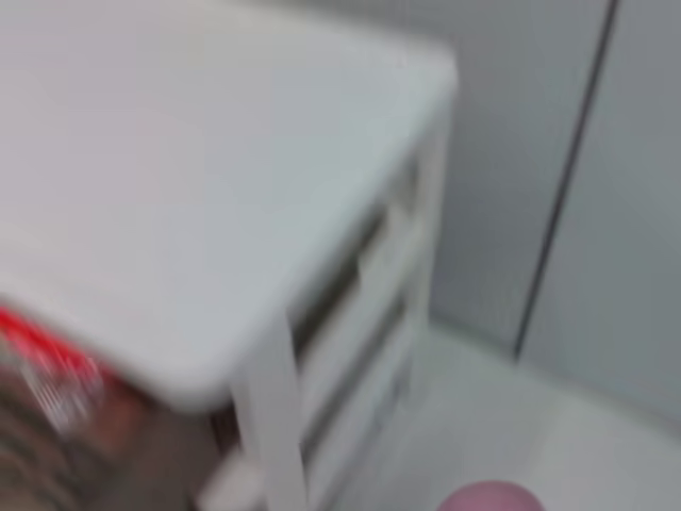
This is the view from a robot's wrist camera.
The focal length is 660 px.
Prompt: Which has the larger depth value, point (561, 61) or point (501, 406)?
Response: point (501, 406)

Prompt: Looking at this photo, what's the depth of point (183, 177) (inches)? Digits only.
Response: 11.3

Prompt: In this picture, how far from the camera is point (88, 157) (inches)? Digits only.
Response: 11.5

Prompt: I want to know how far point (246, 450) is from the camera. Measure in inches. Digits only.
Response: 11.5

